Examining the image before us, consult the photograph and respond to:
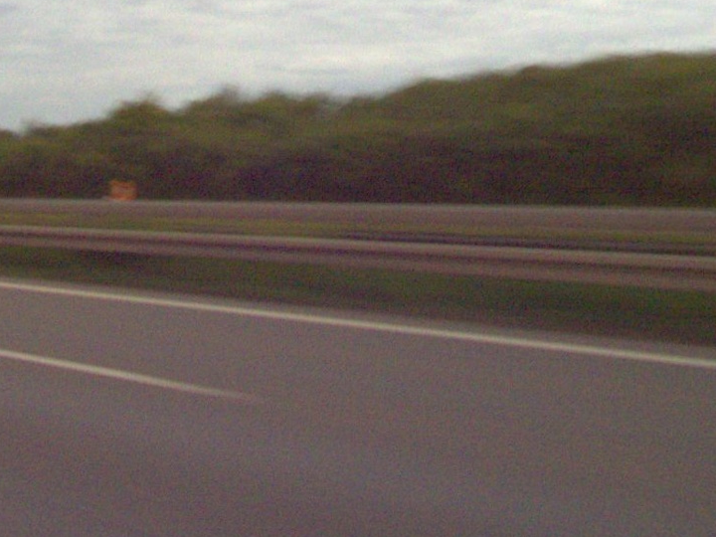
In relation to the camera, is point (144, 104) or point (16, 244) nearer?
point (16, 244)

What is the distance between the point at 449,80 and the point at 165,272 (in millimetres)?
38996

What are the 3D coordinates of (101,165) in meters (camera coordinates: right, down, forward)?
(-14.81, -5.73, 55.83)

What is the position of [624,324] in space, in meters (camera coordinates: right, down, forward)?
(2.58, 0.51, 10.23)

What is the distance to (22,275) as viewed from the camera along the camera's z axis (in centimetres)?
1544

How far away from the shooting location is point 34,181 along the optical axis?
60.9 meters

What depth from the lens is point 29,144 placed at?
206ft

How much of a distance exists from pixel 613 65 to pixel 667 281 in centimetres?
3843

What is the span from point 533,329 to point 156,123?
5148 cm

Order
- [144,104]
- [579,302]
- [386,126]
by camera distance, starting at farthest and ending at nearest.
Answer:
[144,104]
[386,126]
[579,302]

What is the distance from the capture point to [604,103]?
4168 cm

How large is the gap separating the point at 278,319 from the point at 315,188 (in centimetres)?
4136

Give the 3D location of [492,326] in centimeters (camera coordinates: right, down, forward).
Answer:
(136, 57, 1054)

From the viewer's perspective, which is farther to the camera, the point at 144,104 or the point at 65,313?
the point at 144,104

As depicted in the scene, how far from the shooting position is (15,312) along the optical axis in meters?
11.3

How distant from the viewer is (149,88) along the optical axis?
188 ft

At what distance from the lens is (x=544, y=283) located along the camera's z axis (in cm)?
1194

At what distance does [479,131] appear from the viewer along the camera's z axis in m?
42.8

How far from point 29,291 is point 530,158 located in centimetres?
3114

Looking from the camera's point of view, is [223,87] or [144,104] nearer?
[144,104]

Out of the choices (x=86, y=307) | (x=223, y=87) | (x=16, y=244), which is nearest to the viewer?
(x=86, y=307)

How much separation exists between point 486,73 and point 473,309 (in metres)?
41.2

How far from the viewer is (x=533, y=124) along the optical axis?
141 ft
